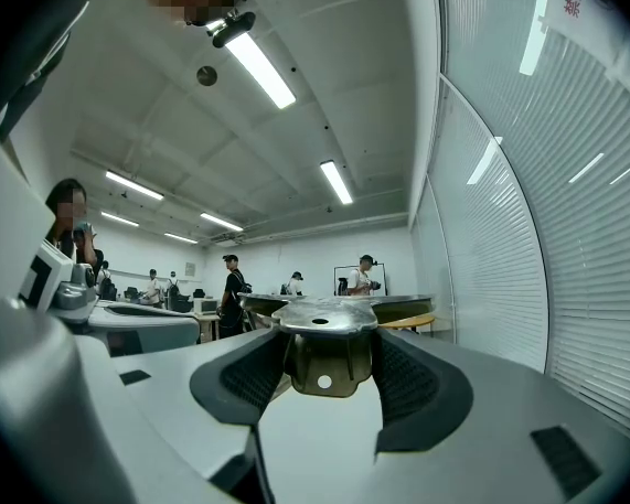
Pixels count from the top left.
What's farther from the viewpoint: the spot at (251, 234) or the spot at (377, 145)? The spot at (251, 234)
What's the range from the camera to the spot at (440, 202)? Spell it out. One hundred thirty-four centimetres
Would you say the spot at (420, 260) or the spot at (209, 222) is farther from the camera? The spot at (209, 222)
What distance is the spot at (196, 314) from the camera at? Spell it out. Two hundred forty-three centimetres
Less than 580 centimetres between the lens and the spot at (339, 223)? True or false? True
